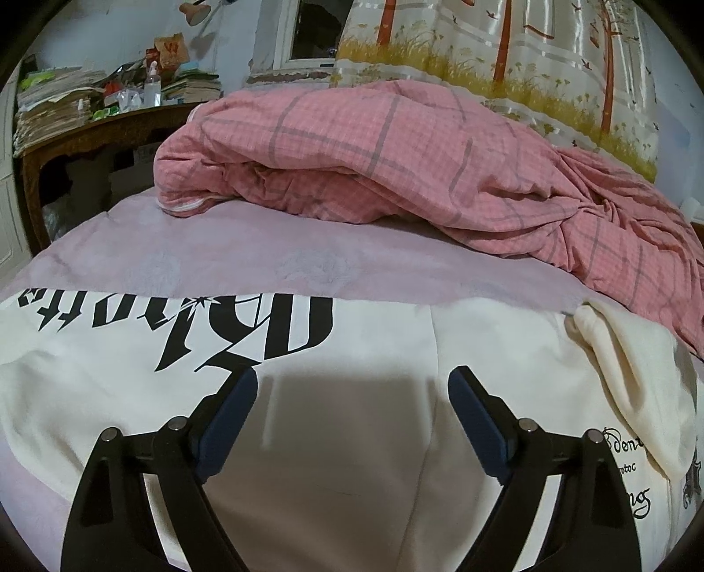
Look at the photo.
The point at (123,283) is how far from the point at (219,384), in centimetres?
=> 16.6 cm
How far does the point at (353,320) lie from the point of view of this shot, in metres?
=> 0.188 m
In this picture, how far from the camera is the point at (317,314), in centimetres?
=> 18.6 cm
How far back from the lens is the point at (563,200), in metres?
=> 0.337 m
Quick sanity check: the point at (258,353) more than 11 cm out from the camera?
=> Yes
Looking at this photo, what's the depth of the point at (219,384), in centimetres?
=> 13.4 cm
